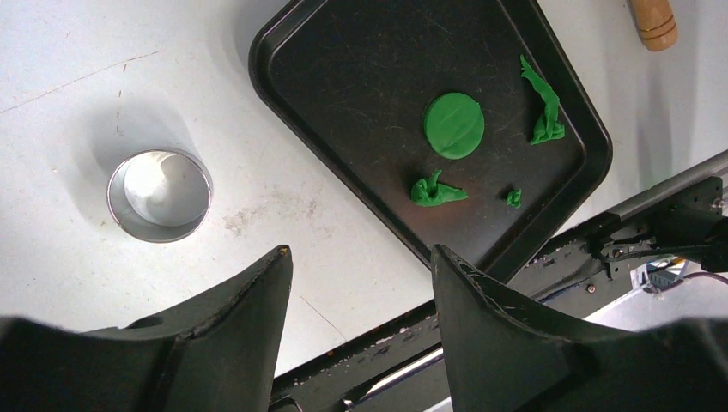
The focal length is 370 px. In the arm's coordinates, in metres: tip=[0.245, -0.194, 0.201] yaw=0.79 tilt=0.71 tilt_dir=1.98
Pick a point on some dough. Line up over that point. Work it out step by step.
Dough: at (453, 116)
Spot straight below the gripper: (298, 178)
Error right in the image ~ 0.151 m
Error up in the image ~ 0.054 m
Image right, in the arm's axes = (cos(yaw), sin(yaw)) = (cos(0.79), sin(0.79)) = (0.704, 0.710)
Image up, in the arm's axes = (-sin(yaw), cos(yaw)) = (-0.710, 0.704)
Move = error right * image right + error up * image up = 0.151 * (0.704, 0.710) + 0.054 * (-0.710, 0.704) = (0.068, 0.145) m
New position = tip + move = (0.245, -0.194) + (0.068, 0.145) = (0.313, -0.049) m
Length of the move = sqrt(0.068**2 + 0.145**2) = 0.160 m
Lined up to begin with (within 0.02 m)? 0.160 >= 0.02, so no
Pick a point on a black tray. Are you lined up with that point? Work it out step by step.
Black tray: at (357, 59)
Spot straight below the gripper: (298, 178)
Error right in the image ~ 0.056 m
Error up in the image ~ 0.102 m
Image right, in the arm's axes = (cos(yaw), sin(yaw)) = (cos(0.79), sin(0.79)) = (0.704, 0.710)
Image up, in the arm's axes = (-sin(yaw), cos(yaw)) = (-0.710, 0.704)
Move = error right * image right + error up * image up = 0.056 * (0.704, 0.710) + 0.102 * (-0.710, 0.704) = (-0.033, 0.112) m
New position = tip + move = (0.245, -0.194) + (-0.033, 0.112) = (0.212, -0.082) m
Length of the move = sqrt((-0.033)**2 + 0.112**2) = 0.117 m
Lined up (within 0.02 m)? 0.117 >= 0.02, so no
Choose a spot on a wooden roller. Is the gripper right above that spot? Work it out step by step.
Wooden roller: at (653, 30)
Spot straight below the gripper: (298, 178)
Error right in the image ~ 0.374 m
Error up in the image ~ 0.141 m
Image right, in the arm's axes = (cos(yaw), sin(yaw)) = (cos(0.79), sin(0.79)) = (0.704, 0.710)
Image up, in the arm's axes = (-sin(yaw), cos(yaw)) = (-0.710, 0.704)
Move = error right * image right + error up * image up = 0.374 * (0.704, 0.710) + 0.141 * (-0.710, 0.704) = (0.163, 0.365) m
New position = tip + move = (0.245, -0.194) + (0.163, 0.365) = (0.408, 0.171) m
Length of the move = sqrt(0.163**2 + 0.365**2) = 0.400 m
Lined up (within 0.02 m)? 0.400 >= 0.02, so no
